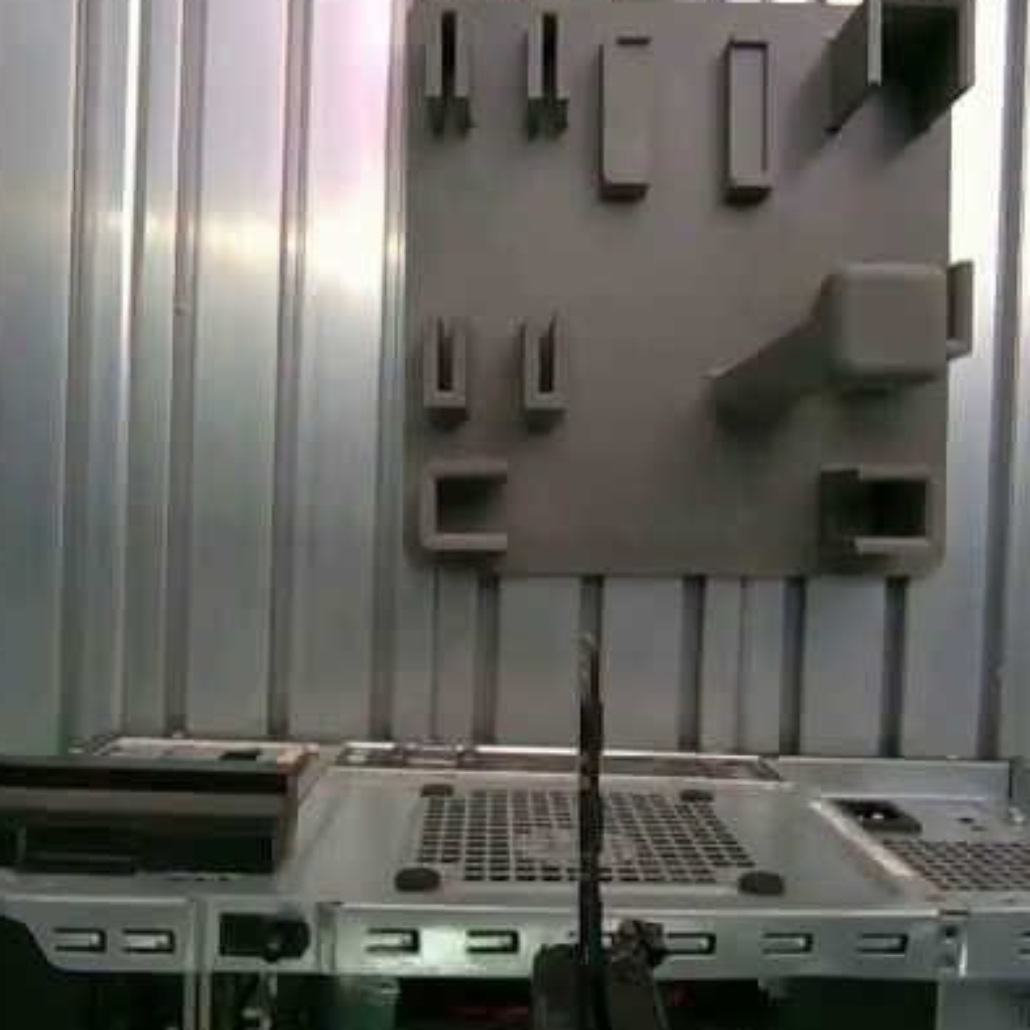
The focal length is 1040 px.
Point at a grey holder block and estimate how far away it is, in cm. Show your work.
Position in the image: (903, 50)
Endpoints: (830, 61), (973, 61)
Apparent span = 973 - 830 = 143 px
Physical span ~ 5.1 cm
Depth = focal length * physical span / apparent span = 1040 * 5.1 / 143 = 37.1 cm
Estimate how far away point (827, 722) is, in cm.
40.4
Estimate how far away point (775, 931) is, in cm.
23.1
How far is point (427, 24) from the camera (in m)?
0.364
